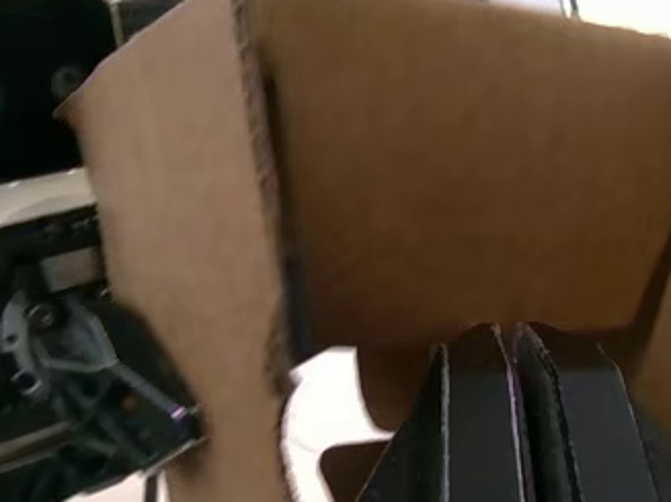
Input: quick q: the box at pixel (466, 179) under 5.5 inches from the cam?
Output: yes
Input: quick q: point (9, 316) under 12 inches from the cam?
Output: yes
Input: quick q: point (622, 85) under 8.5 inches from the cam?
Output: yes
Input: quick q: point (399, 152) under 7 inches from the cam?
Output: yes
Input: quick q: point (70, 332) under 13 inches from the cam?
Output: yes
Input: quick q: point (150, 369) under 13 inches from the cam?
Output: yes
